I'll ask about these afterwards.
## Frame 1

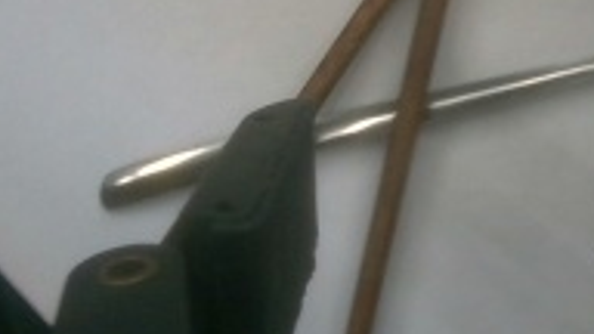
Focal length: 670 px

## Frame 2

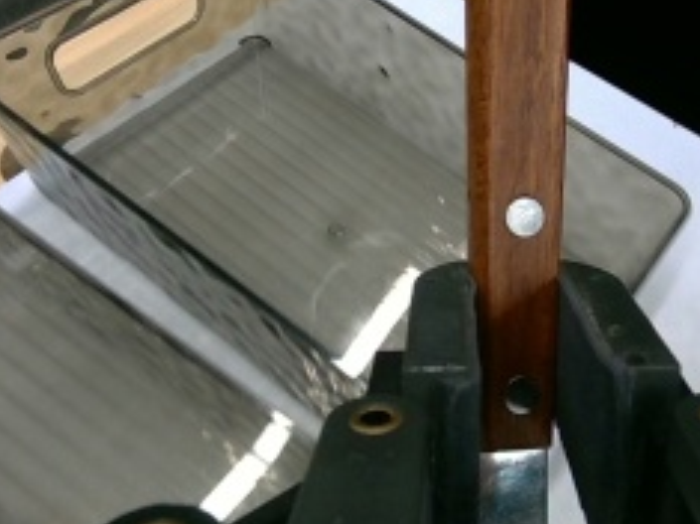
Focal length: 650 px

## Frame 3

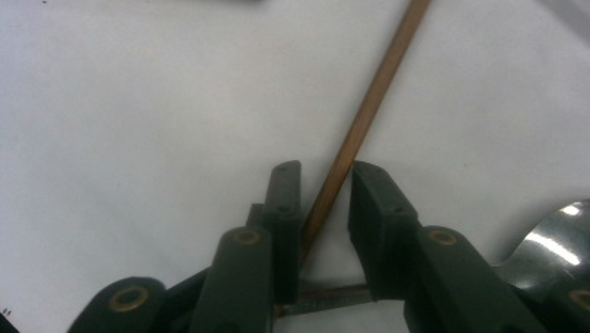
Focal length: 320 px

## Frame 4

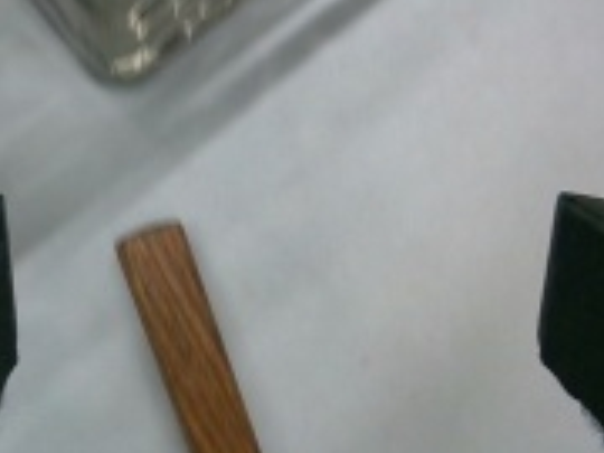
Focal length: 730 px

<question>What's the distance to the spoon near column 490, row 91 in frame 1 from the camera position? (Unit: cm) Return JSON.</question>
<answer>{"estimate_cm": 15.1}</answer>
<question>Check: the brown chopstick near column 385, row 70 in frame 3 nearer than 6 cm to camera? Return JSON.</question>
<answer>{"estimate": false}</answer>
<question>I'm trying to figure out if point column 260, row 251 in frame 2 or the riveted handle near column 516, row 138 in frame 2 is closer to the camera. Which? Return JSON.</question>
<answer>{"estimate": "riveted handle near column 516, row 138 in frame 2"}</answer>
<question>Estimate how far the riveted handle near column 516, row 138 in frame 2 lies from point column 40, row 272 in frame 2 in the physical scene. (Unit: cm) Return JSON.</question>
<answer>{"estimate_cm": 28.4}</answer>
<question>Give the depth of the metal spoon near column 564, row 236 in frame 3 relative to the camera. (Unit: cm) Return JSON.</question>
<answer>{"estimate_cm": 10.7}</answer>
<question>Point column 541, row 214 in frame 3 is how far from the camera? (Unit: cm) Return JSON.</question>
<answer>{"estimate_cm": 11.0}</answer>
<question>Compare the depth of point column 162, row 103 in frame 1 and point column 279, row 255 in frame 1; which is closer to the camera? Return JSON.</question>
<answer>{"estimate": "point column 279, row 255 in frame 1"}</answer>
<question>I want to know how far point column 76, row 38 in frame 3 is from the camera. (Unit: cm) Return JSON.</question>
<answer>{"estimate_cm": 11.6}</answer>
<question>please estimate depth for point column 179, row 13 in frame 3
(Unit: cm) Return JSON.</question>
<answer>{"estimate_cm": 11.4}</answer>
